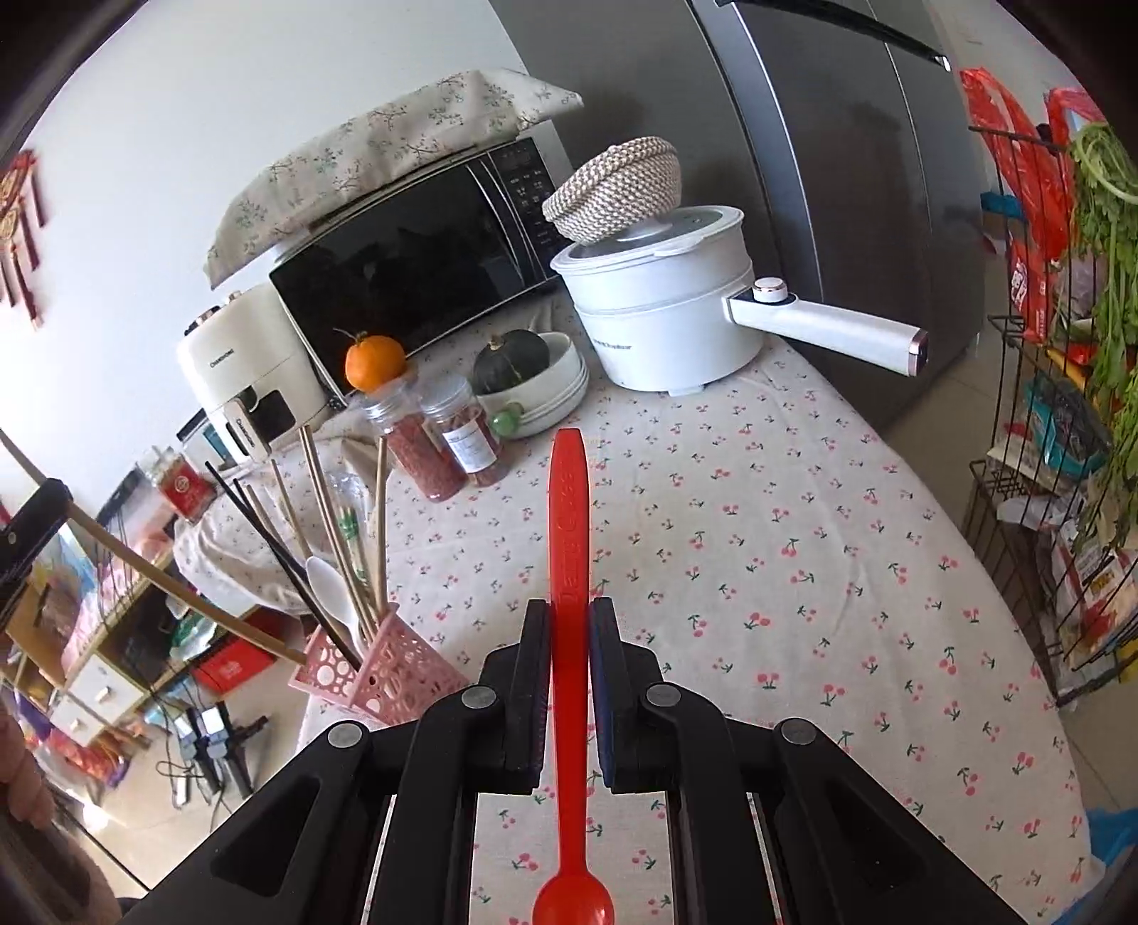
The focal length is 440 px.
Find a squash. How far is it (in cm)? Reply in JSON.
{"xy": [511, 358], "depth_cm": 50.2}
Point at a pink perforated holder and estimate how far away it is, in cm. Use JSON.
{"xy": [405, 676], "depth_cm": 25.7}
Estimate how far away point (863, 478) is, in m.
0.308
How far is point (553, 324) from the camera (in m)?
0.709
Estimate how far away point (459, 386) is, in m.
0.433
